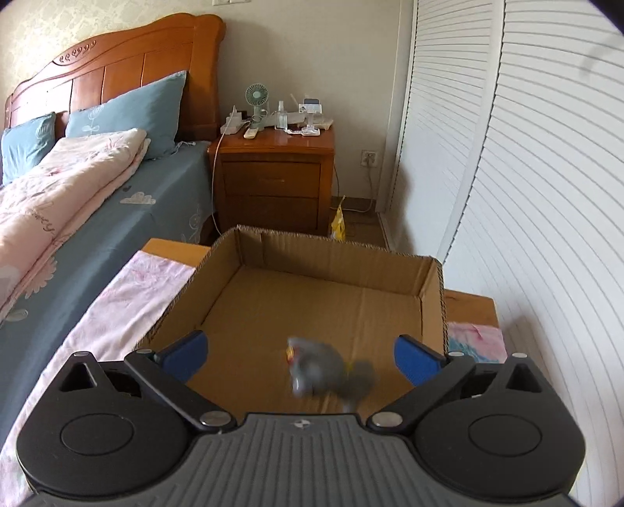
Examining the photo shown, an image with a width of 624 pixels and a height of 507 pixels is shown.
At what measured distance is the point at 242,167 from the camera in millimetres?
1027

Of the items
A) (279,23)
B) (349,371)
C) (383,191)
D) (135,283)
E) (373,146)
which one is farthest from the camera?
(383,191)

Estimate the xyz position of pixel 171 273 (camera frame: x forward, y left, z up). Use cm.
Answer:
(39.0, 18.7, -0.8)

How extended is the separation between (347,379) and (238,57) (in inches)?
53.36

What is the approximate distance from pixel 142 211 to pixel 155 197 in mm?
81

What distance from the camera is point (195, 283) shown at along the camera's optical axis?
290 mm

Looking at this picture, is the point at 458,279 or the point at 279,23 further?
the point at 279,23

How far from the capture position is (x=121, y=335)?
306 mm

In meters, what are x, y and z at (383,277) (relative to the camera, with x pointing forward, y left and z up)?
(0.340, -0.098, -0.011)

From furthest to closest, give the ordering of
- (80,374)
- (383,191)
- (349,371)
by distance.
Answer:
(383,191) > (349,371) > (80,374)

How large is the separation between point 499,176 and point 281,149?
2.411ft

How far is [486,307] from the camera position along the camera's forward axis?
1.136 feet

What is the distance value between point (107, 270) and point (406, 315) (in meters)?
0.61

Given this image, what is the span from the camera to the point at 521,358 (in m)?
0.07

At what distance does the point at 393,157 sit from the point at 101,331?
4.529 feet

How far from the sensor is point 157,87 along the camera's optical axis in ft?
2.96

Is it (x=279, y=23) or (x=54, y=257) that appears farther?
(x=279, y=23)

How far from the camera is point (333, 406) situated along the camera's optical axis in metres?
0.24

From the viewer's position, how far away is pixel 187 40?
88.7 cm

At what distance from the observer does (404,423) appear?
0.06 meters

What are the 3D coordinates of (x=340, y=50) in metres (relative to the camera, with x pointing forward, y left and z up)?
(1.014, -0.171, 0.963)

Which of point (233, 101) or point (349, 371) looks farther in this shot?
point (233, 101)

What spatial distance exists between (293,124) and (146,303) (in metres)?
1.05
